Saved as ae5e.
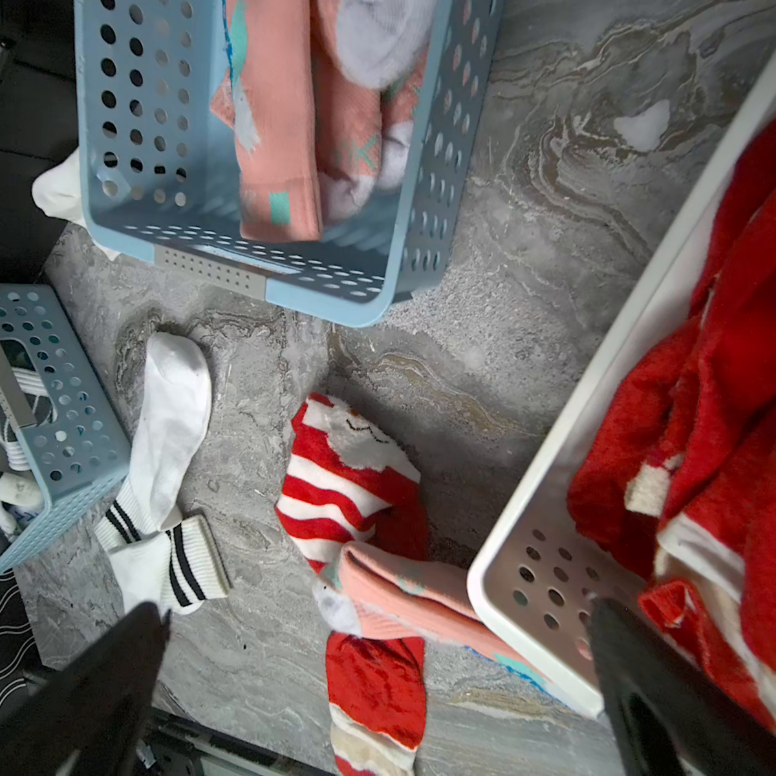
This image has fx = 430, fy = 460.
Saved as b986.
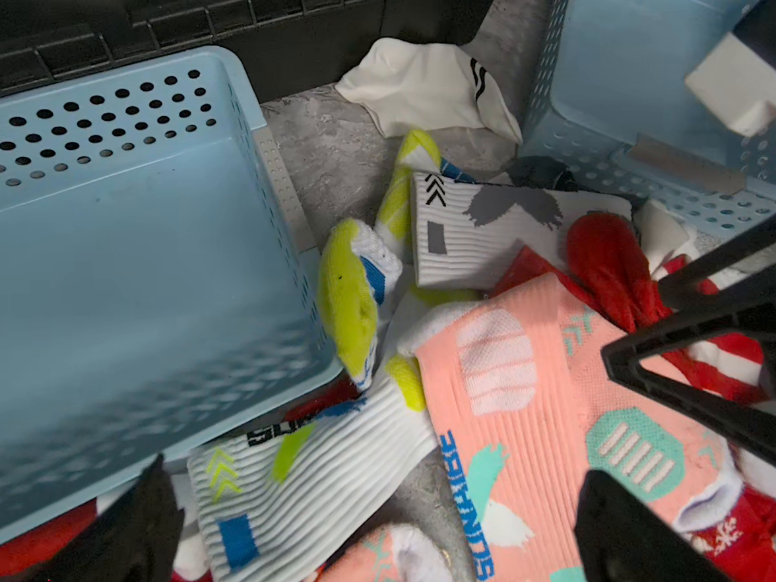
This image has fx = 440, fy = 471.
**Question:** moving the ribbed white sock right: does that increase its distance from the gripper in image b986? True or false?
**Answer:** False.

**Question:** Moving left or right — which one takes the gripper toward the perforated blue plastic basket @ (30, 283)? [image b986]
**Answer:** Left.

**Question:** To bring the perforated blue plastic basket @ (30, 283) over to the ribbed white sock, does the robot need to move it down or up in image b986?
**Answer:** Down.

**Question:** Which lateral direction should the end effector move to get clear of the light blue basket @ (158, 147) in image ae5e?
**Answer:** Right.

